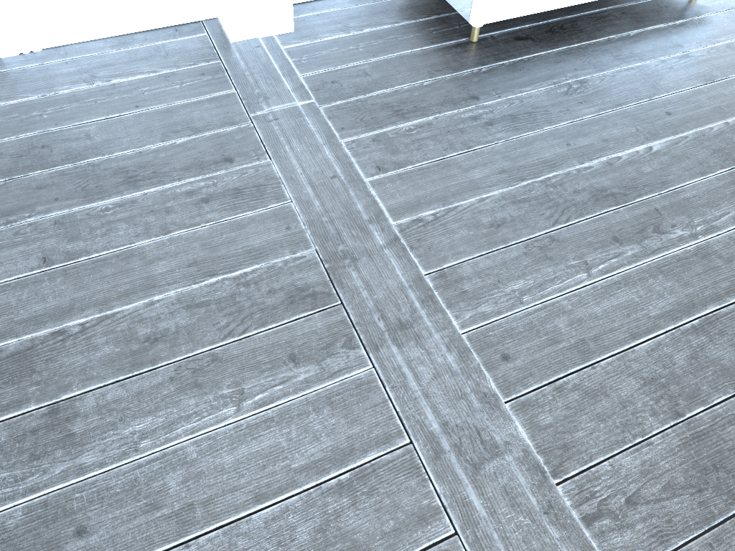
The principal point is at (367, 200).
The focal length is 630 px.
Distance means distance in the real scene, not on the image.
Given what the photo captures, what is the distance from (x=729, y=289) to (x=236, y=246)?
1177mm

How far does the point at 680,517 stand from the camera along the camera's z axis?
113cm

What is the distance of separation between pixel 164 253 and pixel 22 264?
319 mm

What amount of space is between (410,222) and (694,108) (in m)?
1.06

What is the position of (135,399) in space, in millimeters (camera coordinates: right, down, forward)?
(-458, 393, 1246)

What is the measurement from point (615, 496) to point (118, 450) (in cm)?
92

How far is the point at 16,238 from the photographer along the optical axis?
151 cm

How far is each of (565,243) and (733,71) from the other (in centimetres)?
109

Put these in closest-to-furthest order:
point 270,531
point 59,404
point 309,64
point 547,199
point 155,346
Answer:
point 270,531 → point 59,404 → point 155,346 → point 547,199 → point 309,64

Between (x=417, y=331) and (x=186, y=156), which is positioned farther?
(x=186, y=156)

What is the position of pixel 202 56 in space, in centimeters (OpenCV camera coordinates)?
(-54, -47, 208)

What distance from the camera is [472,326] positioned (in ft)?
4.57

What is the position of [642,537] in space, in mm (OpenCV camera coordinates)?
(481, 591, 1108)

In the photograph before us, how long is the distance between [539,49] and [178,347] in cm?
156

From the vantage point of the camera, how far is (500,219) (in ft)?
5.33

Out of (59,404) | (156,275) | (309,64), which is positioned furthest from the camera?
(309,64)

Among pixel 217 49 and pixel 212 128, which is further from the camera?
pixel 217 49

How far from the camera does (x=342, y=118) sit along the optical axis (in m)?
1.88

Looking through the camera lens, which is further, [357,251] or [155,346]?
[357,251]

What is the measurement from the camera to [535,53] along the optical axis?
2.17 m

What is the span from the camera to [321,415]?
4.07 ft

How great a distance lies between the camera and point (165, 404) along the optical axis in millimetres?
1239

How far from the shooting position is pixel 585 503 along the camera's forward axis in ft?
3.75
